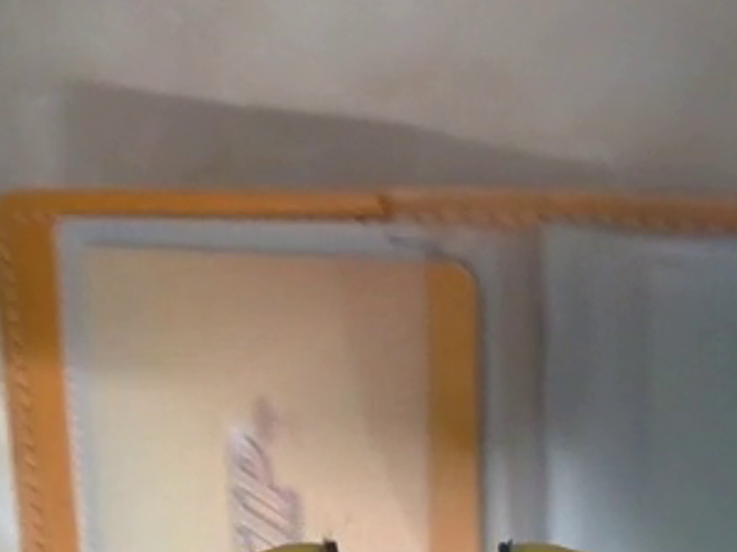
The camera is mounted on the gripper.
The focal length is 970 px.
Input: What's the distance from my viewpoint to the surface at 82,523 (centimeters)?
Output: 16.5 centimeters, roughly.
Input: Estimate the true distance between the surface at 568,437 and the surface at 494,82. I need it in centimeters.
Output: ~4.1 centimeters
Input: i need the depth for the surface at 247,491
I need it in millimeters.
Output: Looks like 129 millimeters.
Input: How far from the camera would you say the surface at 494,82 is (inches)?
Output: I'd estimate 4.4 inches.
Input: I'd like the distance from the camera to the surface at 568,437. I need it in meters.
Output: Its depth is about 0.105 meters.
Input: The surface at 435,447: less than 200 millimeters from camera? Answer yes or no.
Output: yes
